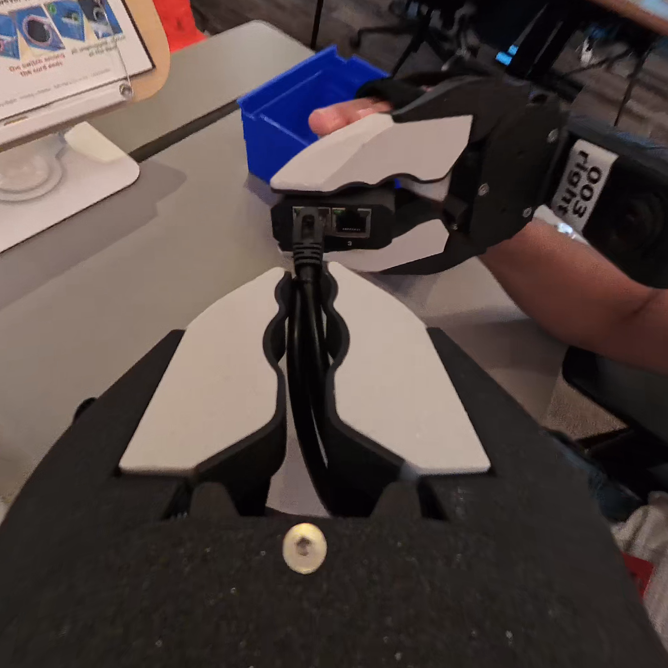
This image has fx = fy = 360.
how far away is the surface at (118, 154) from the camera in this shot
In cm, please.

I'd say 43.5 cm.

Need depth of the surface at (663, 77) from the camera. In cm, please.

I'd estimate 268.2 cm.

Distance from the surface at (580, 68) to the surface at (379, 132) (cm)?

Roughly 312.0 cm.

Need to know the nearer one: the surface at (341, 42) or the surface at (379, 132).

The surface at (379, 132) is in front.

The surface at (580, 68) — depth (cm)?

Approximately 228.4 cm.

